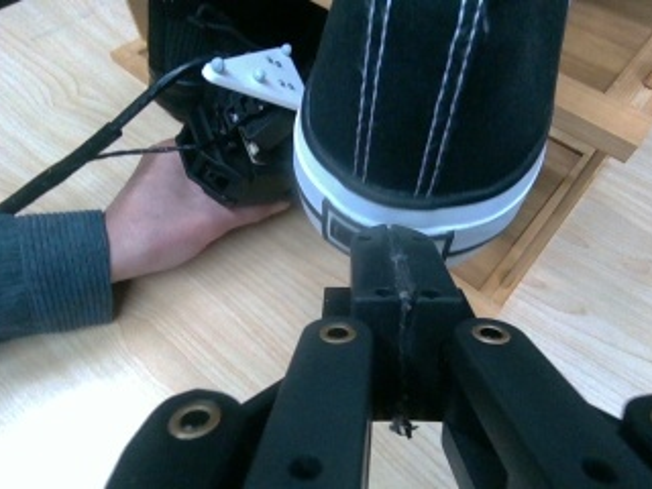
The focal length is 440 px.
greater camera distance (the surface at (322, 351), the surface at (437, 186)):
the surface at (437, 186)
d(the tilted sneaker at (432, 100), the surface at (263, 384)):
9.3 inches
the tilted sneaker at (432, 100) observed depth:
4.7 inches
